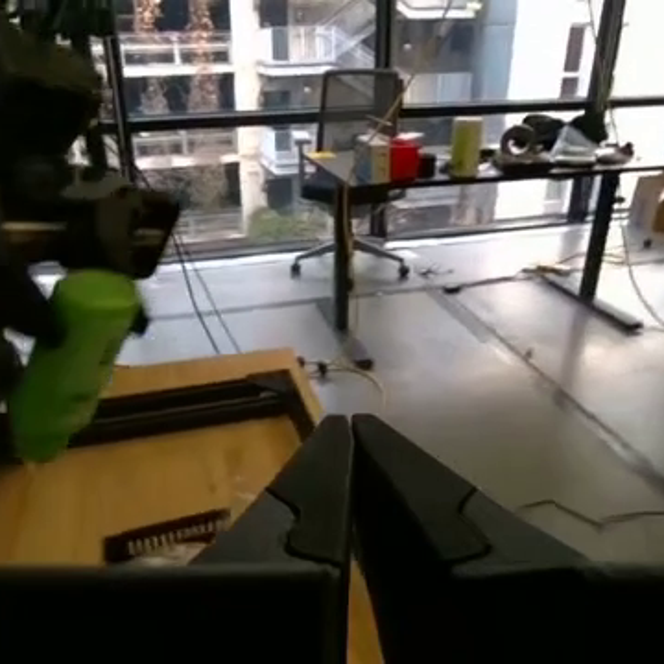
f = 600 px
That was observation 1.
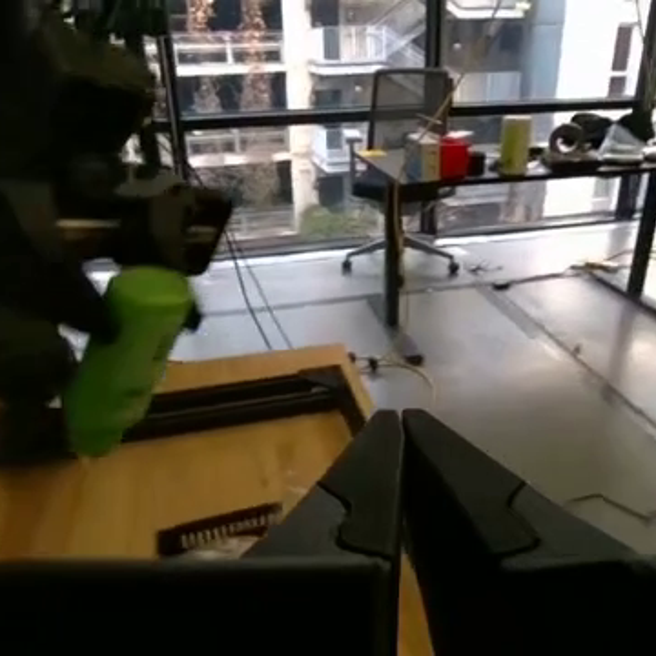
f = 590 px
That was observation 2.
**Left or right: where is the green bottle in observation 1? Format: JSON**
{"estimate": "left"}

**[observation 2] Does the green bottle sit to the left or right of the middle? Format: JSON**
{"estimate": "left"}

